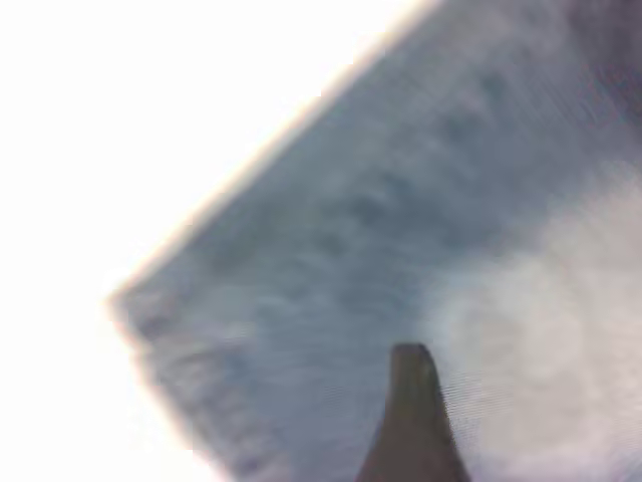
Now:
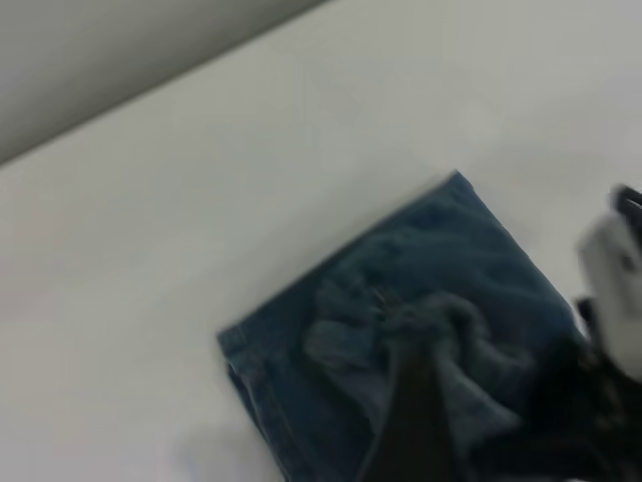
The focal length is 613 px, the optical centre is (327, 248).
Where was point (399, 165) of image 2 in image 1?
out of view
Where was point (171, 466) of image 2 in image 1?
out of view
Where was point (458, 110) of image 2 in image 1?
out of view
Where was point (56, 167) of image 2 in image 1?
out of view
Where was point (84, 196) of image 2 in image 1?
out of view
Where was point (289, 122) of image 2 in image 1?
out of view
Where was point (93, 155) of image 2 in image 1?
out of view
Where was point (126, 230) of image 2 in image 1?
out of view
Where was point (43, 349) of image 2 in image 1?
out of view
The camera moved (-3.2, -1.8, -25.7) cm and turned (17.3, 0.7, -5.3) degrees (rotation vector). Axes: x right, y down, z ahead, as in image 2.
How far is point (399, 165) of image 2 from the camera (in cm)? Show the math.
Match in image 1: out of view, so can't triangulate
Estimated depth ~ 48.4 cm
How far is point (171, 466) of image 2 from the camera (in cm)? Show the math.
Match in image 1: out of view, so can't triangulate
Estimated depth ~ 38.9 cm
